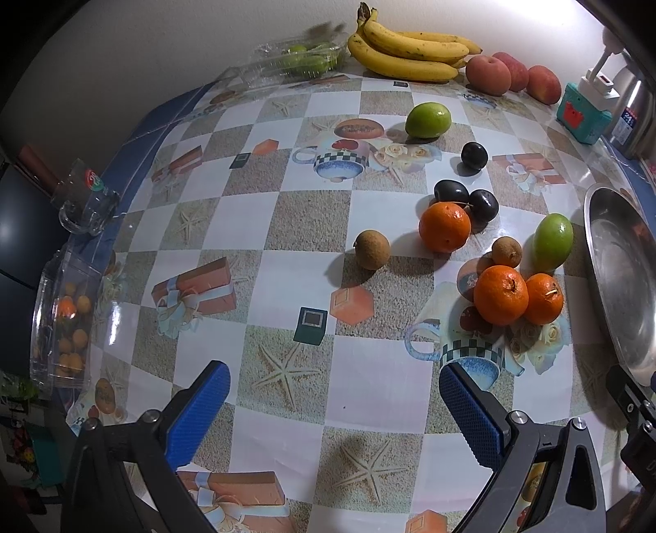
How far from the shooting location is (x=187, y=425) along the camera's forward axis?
6.7cm

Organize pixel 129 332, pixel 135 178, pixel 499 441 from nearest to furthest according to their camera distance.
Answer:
pixel 499 441
pixel 129 332
pixel 135 178

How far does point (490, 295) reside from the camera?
134mm

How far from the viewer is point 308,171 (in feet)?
0.727

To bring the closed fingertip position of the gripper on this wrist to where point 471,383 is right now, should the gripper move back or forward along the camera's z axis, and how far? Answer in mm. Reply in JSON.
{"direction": "back", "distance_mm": 45}

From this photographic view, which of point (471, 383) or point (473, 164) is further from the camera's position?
point (473, 164)

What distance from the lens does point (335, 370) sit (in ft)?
0.525

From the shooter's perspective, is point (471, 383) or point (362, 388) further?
point (362, 388)

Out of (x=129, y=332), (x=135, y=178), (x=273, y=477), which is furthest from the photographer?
(x=135, y=178)

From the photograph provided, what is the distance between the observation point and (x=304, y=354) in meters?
0.167

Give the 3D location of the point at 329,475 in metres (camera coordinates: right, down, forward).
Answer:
(-0.002, 0.126, 0.136)

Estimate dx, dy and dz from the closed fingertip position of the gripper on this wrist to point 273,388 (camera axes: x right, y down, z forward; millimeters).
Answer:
(-40, 34, 31)

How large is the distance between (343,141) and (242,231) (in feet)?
0.455

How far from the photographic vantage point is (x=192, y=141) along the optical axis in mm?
279

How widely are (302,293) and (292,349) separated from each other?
4.0cm

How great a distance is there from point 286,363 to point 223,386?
0.223 feet

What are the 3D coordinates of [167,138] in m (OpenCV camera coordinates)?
(-0.275, -0.250, 0.296)

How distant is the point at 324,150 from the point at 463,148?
0.139 metres

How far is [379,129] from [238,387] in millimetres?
280

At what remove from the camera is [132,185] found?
0.285 metres

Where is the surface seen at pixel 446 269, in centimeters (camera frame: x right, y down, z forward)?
(8.4, -1.4, 17.2)

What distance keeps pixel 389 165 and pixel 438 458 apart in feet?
0.799

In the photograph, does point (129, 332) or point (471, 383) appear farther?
point (129, 332)

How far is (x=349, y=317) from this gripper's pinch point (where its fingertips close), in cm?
4.4

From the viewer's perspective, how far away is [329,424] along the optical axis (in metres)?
0.149

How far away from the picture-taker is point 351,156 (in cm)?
22.0

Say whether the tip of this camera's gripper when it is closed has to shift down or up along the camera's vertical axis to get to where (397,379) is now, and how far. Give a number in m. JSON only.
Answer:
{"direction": "down", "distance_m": 0.024}
